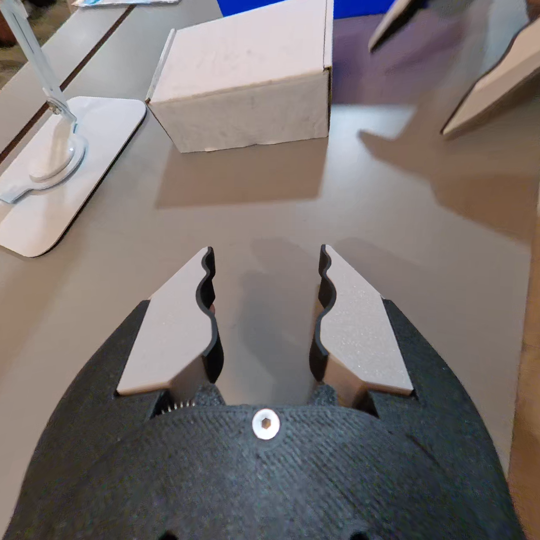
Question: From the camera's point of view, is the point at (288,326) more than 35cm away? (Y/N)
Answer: N

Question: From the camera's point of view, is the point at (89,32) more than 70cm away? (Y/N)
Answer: N

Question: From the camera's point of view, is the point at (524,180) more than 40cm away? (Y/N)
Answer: N

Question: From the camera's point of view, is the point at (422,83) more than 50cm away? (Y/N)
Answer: N

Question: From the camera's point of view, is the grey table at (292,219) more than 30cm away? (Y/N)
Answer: N

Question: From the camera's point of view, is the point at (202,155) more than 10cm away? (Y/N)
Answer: Y

